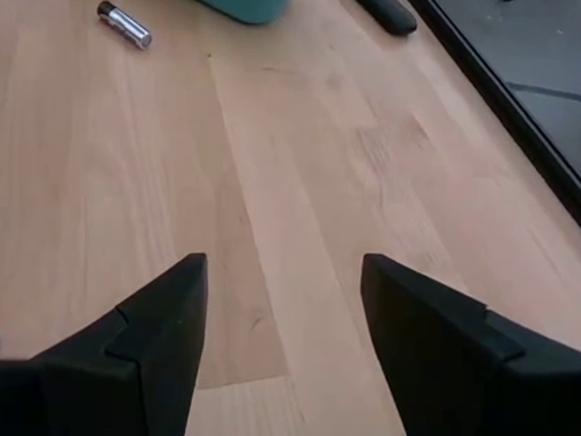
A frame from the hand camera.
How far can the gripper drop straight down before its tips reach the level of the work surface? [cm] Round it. The drop is 12 centimeters.
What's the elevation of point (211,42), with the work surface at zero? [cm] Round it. It's 0 centimeters up.
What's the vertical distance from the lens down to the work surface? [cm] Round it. It's 21 centimeters up.
